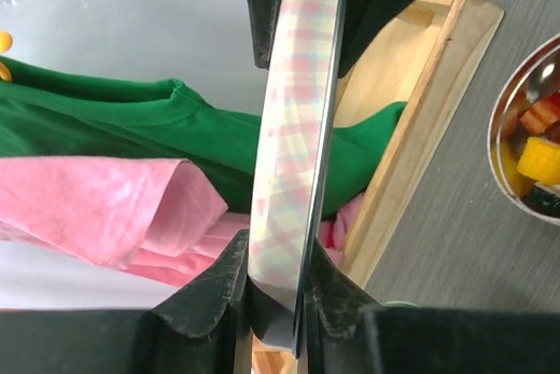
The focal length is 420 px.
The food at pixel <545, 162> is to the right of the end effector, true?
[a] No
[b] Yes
b
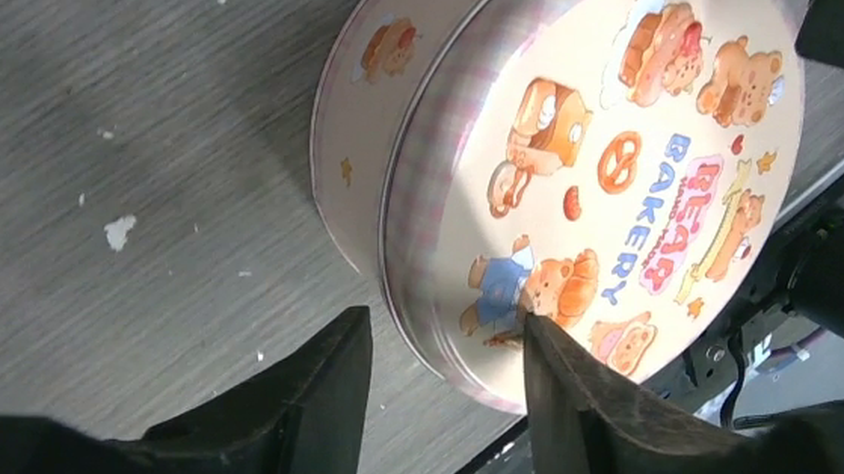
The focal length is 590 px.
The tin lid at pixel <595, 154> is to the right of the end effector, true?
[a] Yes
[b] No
a
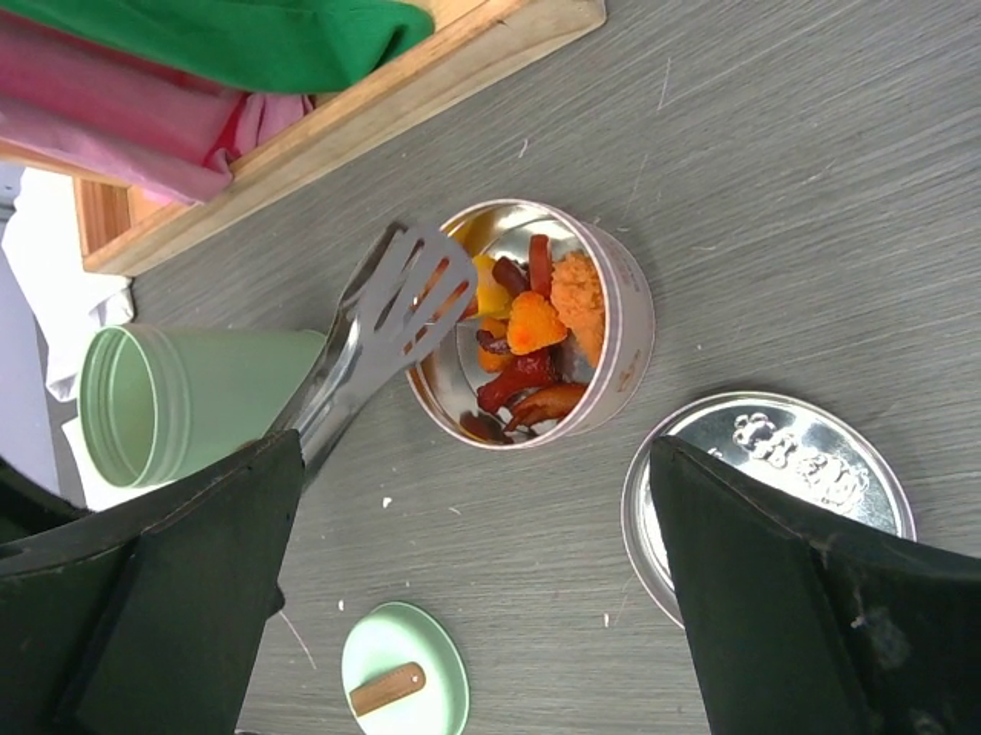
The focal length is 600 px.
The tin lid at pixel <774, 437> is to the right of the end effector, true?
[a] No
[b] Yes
b
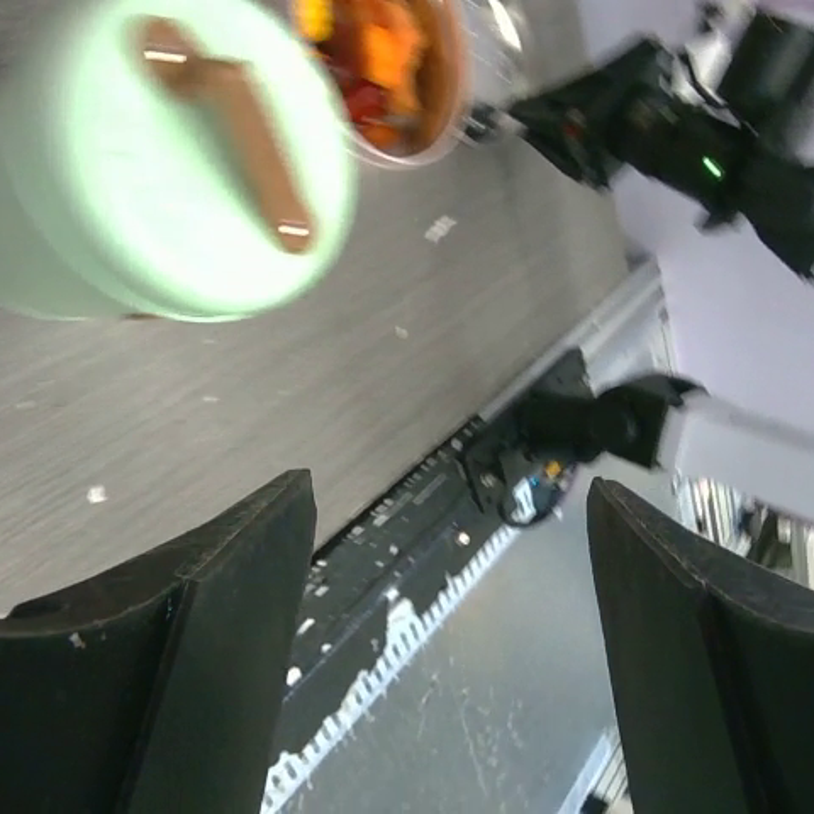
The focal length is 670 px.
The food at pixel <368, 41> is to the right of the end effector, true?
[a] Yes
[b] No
b
